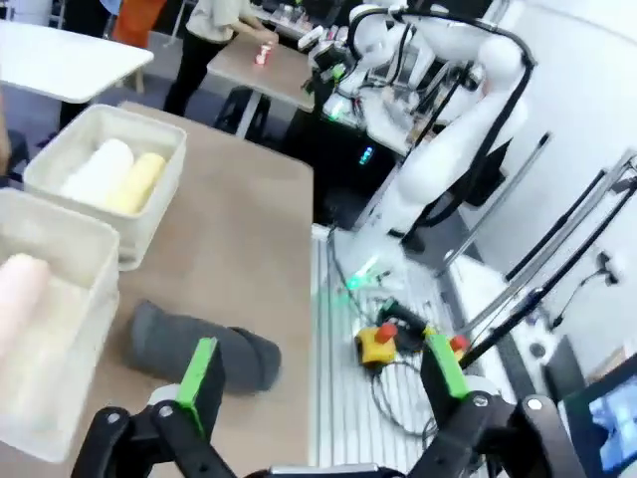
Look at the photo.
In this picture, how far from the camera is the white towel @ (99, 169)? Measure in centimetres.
approximately 53.4 centimeters
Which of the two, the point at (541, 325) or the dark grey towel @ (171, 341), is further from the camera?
the point at (541, 325)
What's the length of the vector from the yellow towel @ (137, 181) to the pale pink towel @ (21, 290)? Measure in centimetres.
approximately 27.7 centimeters
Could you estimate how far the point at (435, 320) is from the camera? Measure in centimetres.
approximately 103.0 centimeters
